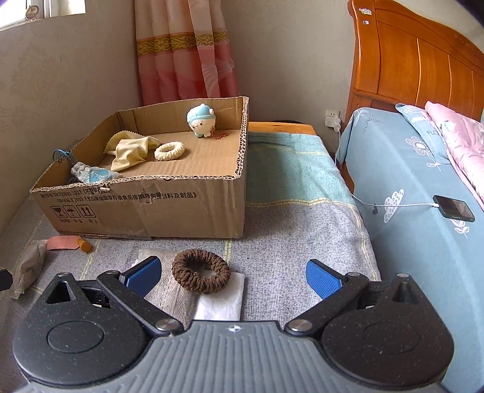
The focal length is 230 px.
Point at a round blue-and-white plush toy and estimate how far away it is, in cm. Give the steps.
Location: (200, 118)
Edge pixels: (190, 127), (215, 115)
Size in the image = √((215 − 190)² + (127 − 115)²) = 28 px
True size ≈ 4.4 cm
Depth = focal length × true size / size in the image = 230 × 4.4 / 28 = 36.1 cm
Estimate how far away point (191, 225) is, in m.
0.21
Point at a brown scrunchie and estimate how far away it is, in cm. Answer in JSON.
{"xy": [189, 279], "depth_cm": 16.6}
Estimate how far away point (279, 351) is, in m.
0.05
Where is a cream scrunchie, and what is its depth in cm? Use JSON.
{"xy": [170, 150], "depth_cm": 33.0}
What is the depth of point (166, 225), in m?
0.21
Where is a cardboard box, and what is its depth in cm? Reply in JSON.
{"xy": [194, 195], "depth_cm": 18.3}
